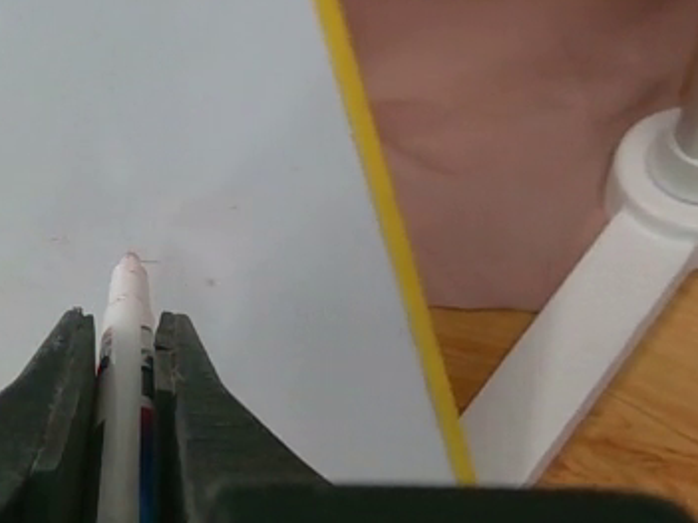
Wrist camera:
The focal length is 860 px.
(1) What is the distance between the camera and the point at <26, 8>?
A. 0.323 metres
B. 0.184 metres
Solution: B
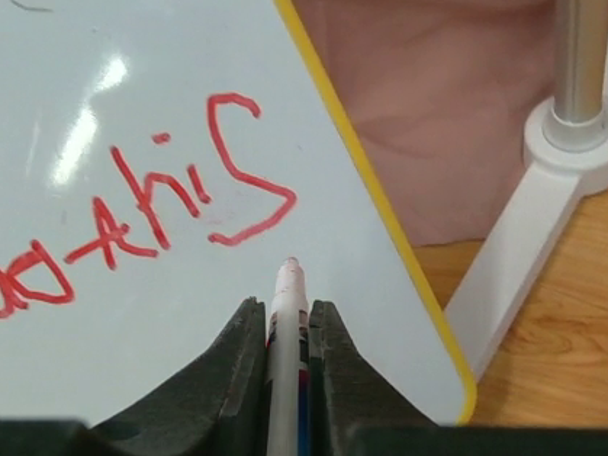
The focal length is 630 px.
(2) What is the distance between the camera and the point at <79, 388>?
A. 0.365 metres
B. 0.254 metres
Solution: B
